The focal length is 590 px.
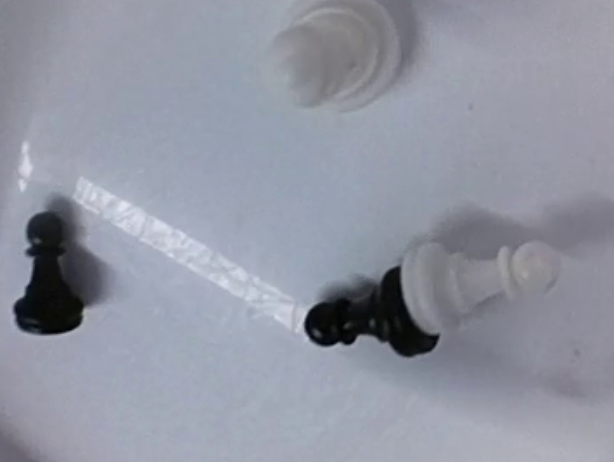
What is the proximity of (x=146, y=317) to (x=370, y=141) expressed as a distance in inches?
2.45

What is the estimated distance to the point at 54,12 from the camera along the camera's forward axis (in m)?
0.100

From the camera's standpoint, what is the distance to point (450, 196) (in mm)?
97

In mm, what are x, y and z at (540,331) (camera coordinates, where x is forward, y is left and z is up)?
(103, -43, -19)

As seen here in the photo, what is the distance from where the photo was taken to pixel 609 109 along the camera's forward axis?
84 mm

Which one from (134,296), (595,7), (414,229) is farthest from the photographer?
(134,296)

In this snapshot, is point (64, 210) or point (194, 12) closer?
point (194, 12)

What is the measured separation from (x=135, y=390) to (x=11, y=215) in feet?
0.162

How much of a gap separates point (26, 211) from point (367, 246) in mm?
75

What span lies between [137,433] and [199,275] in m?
0.053

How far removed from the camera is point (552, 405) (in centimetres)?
10.9

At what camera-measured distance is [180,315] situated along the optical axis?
0.120m

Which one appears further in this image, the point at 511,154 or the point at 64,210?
the point at 64,210

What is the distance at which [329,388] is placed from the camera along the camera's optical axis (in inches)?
4.68

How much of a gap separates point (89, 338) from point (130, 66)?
2.53 inches

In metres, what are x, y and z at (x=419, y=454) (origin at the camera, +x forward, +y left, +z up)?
(0.121, -0.024, -0.049)

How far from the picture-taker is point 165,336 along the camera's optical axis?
124mm

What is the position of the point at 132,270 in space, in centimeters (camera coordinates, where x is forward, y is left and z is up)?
(11.9, 3.6, -0.8)

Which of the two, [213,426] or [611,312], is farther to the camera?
[213,426]

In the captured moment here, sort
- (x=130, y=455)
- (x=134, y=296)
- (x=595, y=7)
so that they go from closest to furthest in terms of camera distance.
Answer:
1. (x=595, y=7)
2. (x=134, y=296)
3. (x=130, y=455)

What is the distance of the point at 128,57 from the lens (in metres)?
0.101

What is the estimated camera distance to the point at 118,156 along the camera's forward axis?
109mm

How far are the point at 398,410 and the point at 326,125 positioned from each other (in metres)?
0.061
